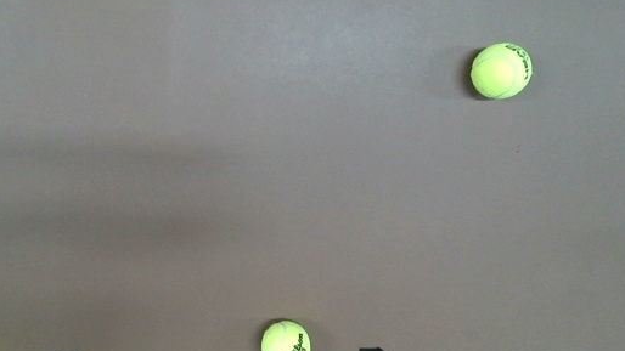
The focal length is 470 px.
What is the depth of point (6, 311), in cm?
67.1
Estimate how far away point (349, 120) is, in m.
0.616
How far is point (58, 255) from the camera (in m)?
0.653
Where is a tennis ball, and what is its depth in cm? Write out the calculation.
Position in the image: (501, 68)
Opposite edges: (482, 51), (521, 89)
Span in the image = √((521 - 482)² + (89 - 51)²) = 54 px
Actual span ≈ 6.5 cm
Distance = focal length · actual span / span in the image = 470 · 6.5 / 54 = 56.6 cm
